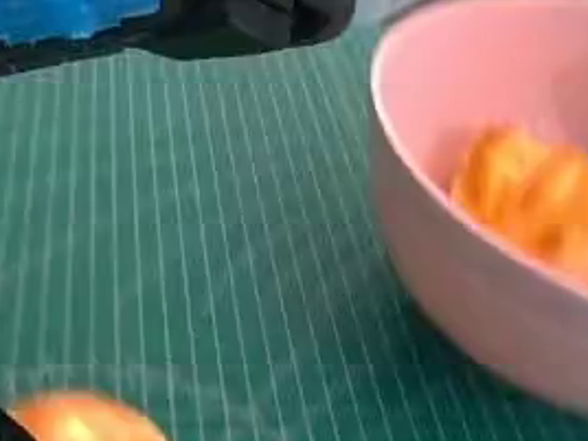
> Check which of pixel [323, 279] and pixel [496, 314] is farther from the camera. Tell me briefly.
Probably pixel [323, 279].
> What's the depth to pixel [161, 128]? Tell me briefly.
42.4 centimetres.
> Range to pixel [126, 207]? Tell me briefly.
Looks like 37.8 centimetres.
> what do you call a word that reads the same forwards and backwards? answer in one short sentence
it's called a palindrome.
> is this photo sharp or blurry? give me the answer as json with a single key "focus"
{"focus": "blurry"}
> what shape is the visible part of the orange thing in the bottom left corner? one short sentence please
it has a rounded, curved top edge.
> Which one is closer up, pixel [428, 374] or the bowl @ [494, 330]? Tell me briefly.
That would be the bowl @ [494, 330].
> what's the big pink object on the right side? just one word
bowl
